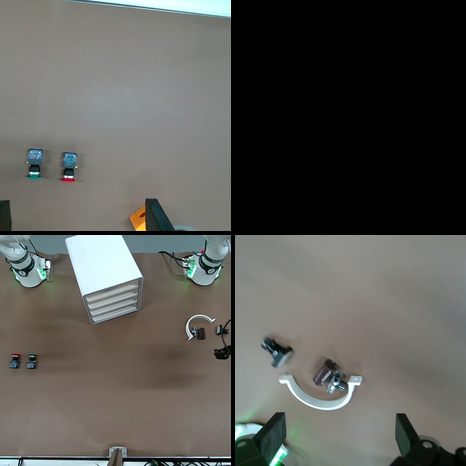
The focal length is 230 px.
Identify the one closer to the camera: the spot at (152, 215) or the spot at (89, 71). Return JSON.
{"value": "spot at (152, 215)"}
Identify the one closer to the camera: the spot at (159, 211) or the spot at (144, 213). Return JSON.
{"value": "spot at (159, 211)"}
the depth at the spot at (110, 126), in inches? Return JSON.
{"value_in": 25.2}
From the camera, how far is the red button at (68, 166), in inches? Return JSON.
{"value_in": 23.4}
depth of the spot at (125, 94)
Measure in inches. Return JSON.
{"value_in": 25.5}
